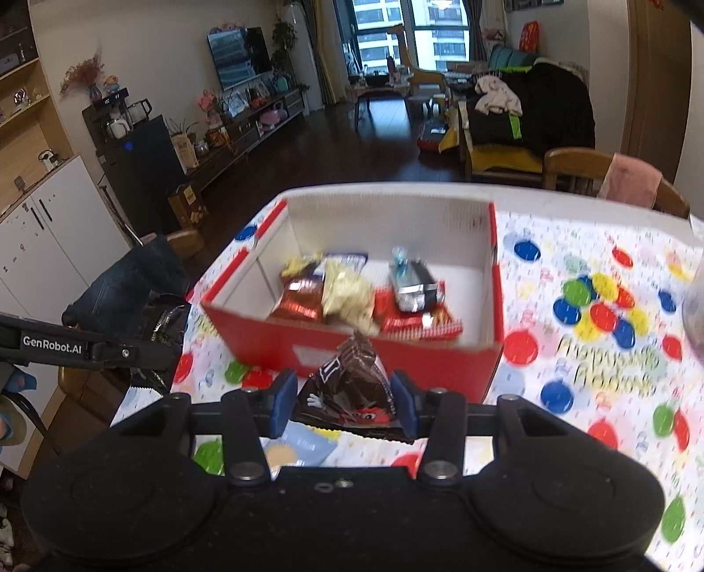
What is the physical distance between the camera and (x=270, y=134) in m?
3.264

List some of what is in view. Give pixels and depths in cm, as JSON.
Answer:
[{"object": "red box", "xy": [425, 362], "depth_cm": 25.1}]

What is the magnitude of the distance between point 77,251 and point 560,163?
224.4cm

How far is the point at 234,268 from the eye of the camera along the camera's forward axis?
0.352 meters

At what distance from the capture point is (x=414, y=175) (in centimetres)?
220.6

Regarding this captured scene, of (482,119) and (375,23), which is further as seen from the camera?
(375,23)

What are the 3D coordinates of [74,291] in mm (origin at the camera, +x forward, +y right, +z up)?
(1426, -1583, 51)

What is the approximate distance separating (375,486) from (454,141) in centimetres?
217.8

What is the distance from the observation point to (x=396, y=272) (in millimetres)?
393

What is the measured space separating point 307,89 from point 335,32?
39.70 inches

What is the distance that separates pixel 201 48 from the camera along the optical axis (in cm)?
233.3

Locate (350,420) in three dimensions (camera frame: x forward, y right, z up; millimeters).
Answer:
(133, 2, -51)

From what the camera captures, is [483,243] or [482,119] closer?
[483,243]

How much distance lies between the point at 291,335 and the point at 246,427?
0.208 m

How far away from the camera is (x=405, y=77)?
306.0 centimetres

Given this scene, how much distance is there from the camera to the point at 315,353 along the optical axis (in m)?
0.294

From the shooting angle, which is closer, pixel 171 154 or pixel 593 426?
pixel 593 426

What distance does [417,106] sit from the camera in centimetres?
349.7
